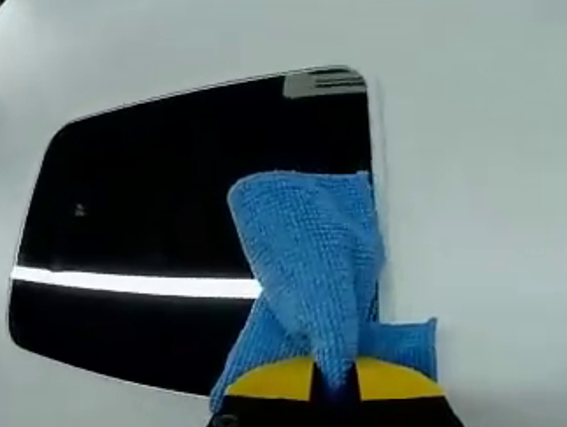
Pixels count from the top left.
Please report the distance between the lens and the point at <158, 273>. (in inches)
It's about 6.6 inches away.

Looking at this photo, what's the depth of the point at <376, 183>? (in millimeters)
Roughly 154 millimeters.

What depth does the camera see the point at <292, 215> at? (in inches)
Estimated at 4.8 inches.

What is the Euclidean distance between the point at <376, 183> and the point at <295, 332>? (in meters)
roughly 0.075 meters

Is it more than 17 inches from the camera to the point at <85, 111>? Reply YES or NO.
NO

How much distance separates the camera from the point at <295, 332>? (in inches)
Close to 4.3 inches.

